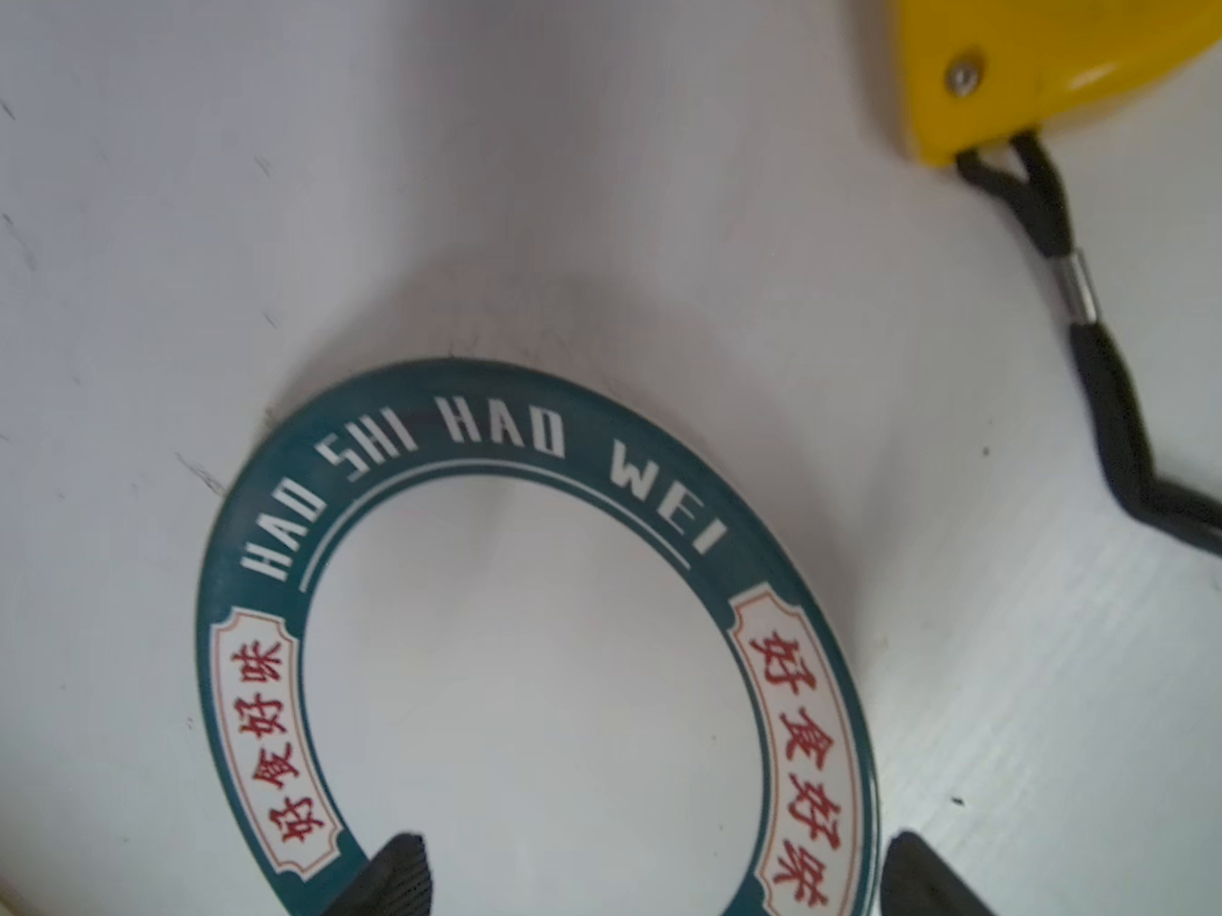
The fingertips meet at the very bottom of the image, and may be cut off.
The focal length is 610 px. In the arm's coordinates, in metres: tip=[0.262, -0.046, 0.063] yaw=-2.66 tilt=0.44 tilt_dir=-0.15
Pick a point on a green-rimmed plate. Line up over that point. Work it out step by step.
Green-rimmed plate: pixel (534, 715)
Spot straight below the gripper: (737, 700)
Offset right in the image ≈ -0.054 m
Offset up in the image ≈ -0.013 m
Image right, in the arm's axes = (cos(yaw), sin(yaw)) = (cos(-2.66), sin(-2.66)) = (-0.886, -0.463)
Image up, in the arm's axes = (-sin(yaw), cos(yaw)) = (0.463, -0.886)
Move = offset right · image right + offset up · image up = -0.054 · (-0.886, -0.463) + (-0.013) · (0.463, -0.886) = (0.042, 0.037) m
Target = tip + move = (0.262, -0.046) + (0.042, 0.037) = (0.304, -0.009) m
Length of the move = √(0.042² + 0.037²) = 0.056 m
Already lined up (within 0.02 m)? 0.056 ≥ 0.02, so no
